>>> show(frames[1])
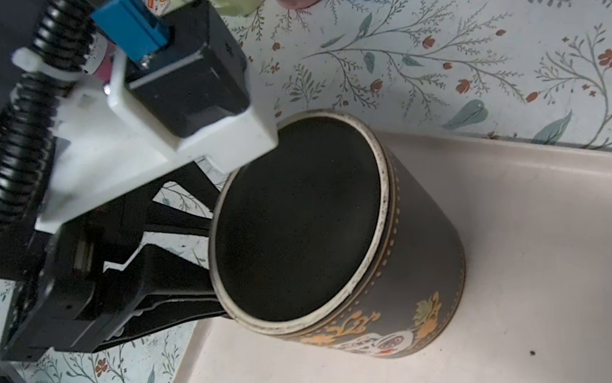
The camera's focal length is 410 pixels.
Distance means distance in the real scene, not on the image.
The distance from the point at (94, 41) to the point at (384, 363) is 21.1 cm.
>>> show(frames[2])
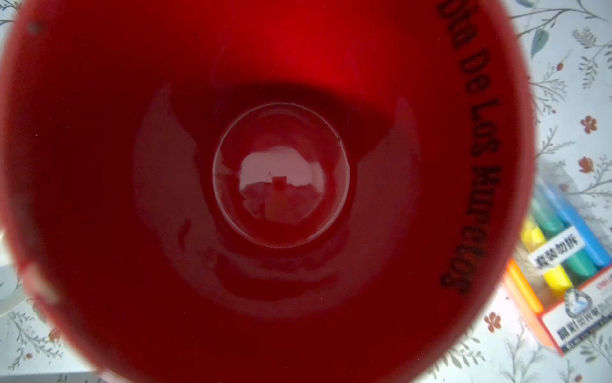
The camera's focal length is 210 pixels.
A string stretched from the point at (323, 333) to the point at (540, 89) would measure 32.1 cm.
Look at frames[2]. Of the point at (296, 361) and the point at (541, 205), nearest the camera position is the point at (296, 361).
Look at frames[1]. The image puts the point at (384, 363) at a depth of 25.0 cm.
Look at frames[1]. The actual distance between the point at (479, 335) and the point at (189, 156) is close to 17.9 cm.
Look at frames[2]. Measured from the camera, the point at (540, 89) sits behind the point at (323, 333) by 15.3 cm.
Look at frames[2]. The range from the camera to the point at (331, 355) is 6.0 cm.
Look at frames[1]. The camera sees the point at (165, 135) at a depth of 15.2 cm.
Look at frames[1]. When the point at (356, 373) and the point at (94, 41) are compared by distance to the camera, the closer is the point at (94, 41).
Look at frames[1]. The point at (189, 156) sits 15.8 cm from the camera.
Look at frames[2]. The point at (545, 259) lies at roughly 19.4 cm from the camera.
